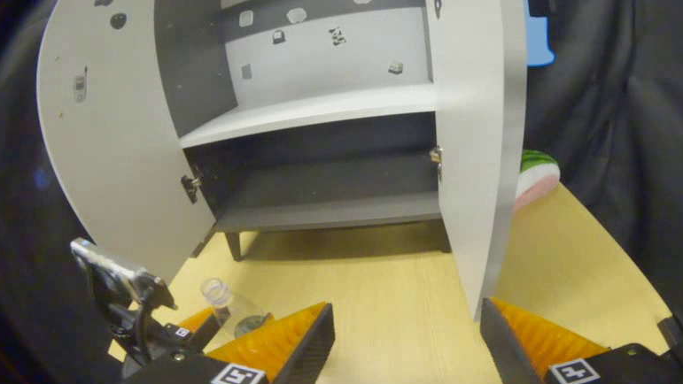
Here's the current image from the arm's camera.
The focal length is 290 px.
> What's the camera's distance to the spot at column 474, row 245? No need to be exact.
Roughly 25 centimetres
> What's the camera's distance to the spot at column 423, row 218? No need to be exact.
Roughly 46 centimetres
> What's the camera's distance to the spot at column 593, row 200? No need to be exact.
Roughly 68 centimetres
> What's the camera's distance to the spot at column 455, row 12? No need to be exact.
Roughly 19 centimetres
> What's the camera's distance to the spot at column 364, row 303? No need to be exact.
Roughly 46 centimetres
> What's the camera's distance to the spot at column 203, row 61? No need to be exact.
Roughly 53 centimetres
